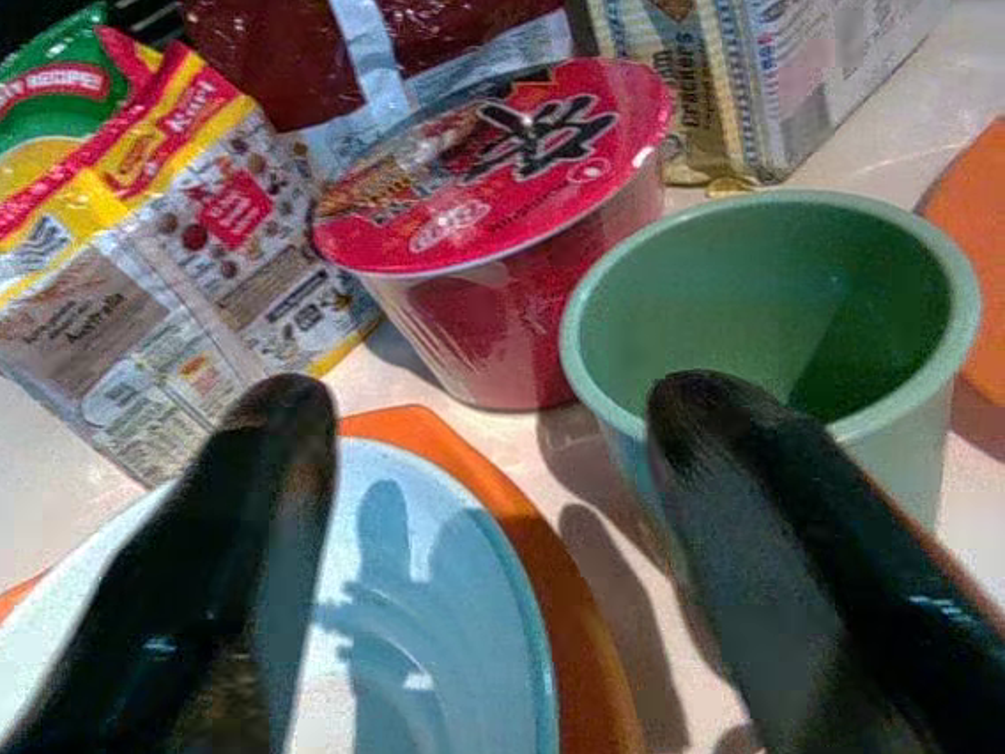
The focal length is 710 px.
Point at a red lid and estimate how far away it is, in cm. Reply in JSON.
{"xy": [519, 154], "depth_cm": 24.4}
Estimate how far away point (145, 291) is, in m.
0.277
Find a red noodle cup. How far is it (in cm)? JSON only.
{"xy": [471, 218], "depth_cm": 22.5}
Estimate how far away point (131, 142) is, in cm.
28.5
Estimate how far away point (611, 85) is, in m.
0.252
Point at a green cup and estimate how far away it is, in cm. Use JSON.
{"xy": [830, 298], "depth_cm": 18.6}
